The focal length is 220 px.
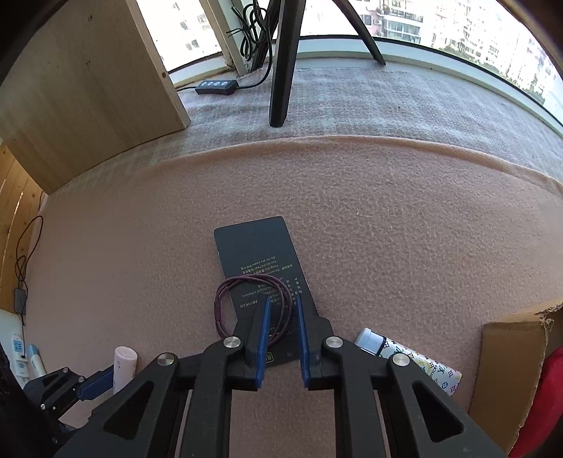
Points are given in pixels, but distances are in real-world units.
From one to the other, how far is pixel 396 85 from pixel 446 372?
0.277m

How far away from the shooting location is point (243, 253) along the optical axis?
142 mm

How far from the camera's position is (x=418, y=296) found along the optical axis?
4.46 inches

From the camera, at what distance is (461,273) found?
110mm

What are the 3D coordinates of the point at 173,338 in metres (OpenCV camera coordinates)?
(-0.080, 0.068, 0.134)

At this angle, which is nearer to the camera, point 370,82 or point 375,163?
point 375,163

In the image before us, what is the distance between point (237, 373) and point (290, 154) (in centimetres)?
15.2

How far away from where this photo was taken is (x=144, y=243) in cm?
16.5

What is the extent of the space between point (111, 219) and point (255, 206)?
17.8 centimetres

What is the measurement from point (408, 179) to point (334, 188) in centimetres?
5.8

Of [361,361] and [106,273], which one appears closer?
[361,361]

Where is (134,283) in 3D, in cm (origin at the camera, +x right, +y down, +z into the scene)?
(-12.9, 3.3, 15.5)

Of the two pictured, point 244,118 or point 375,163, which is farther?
point 244,118

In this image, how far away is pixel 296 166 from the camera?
0.157 m

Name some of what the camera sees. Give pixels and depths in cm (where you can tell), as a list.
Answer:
- dark flat card (260,254): 14.0 cm
- coiled purple cord (246,303)

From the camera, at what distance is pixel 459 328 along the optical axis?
0.100 m

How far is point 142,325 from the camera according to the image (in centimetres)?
14.2

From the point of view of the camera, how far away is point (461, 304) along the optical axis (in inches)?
4.09
